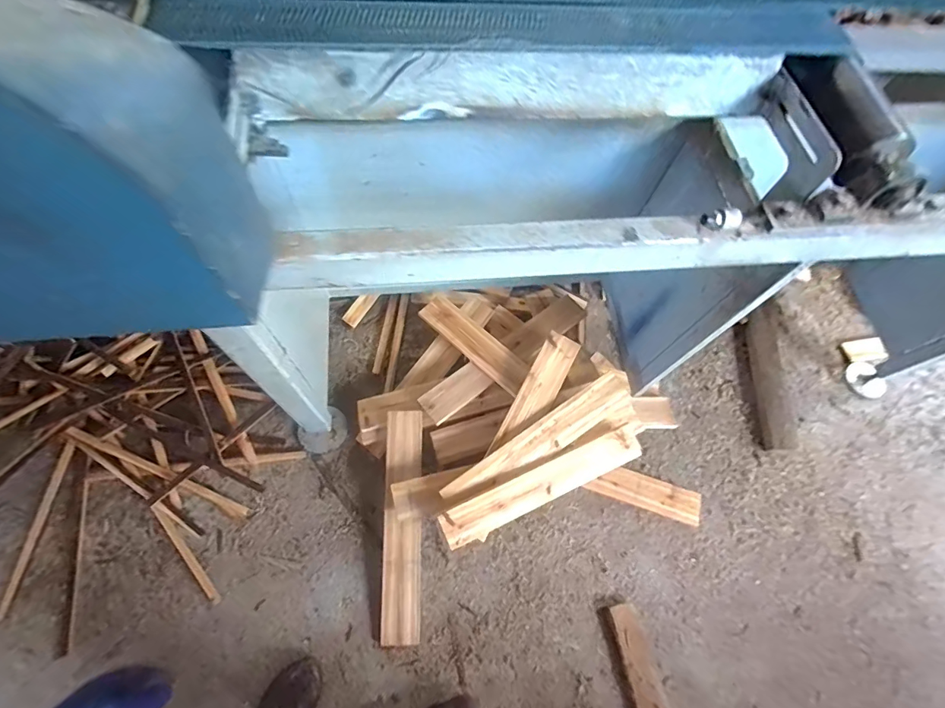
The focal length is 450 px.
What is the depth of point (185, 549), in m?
1.00
